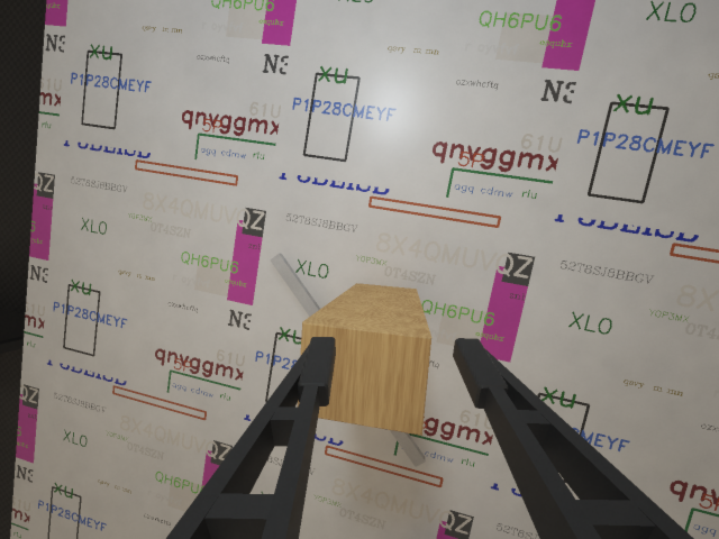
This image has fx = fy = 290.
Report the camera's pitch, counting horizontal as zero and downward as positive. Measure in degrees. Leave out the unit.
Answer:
80
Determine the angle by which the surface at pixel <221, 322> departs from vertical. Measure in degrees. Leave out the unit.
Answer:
90
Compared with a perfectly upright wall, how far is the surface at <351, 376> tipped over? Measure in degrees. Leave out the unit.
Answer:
90
